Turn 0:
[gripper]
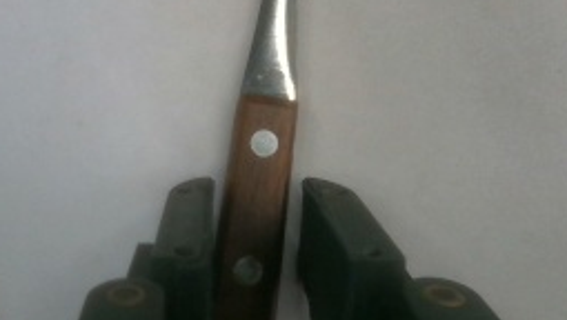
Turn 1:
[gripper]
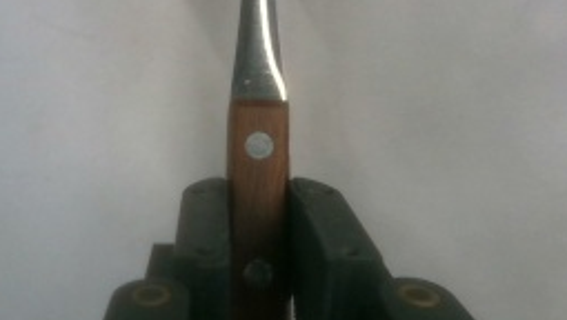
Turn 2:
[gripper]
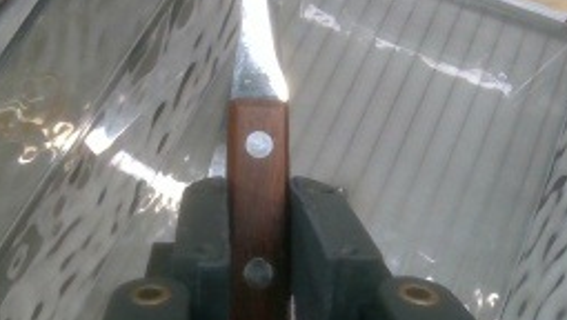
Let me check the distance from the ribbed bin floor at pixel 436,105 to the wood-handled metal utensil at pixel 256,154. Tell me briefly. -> 16.0 cm or so.
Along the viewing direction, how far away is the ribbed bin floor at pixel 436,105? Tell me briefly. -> 23.1 cm.
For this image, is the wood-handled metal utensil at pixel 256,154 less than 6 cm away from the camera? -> No.
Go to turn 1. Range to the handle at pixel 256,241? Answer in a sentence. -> The camera is 8.7 cm from the handle at pixel 256,241.
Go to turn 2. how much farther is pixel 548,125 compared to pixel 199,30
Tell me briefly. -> Roughly 4.7 cm.
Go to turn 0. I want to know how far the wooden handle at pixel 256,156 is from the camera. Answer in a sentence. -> The depth is 8.9 cm.
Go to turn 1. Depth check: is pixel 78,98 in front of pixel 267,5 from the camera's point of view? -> No.
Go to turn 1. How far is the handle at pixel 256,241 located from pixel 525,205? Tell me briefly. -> roughly 9.6 cm
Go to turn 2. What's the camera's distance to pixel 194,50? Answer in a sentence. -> Pixel 194,50 sits about 18.7 cm away.
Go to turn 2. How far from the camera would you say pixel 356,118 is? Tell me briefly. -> Approximately 22.6 cm.
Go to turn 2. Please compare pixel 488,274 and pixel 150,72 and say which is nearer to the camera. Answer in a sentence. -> Pixel 150,72 is closer.
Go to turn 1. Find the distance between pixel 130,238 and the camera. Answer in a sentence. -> It's roughly 13.2 cm from the lens.
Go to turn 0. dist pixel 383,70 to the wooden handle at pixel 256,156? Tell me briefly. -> Approximately 4.5 cm.
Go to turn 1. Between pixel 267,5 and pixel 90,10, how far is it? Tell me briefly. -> About 7.8 cm, straight-line.
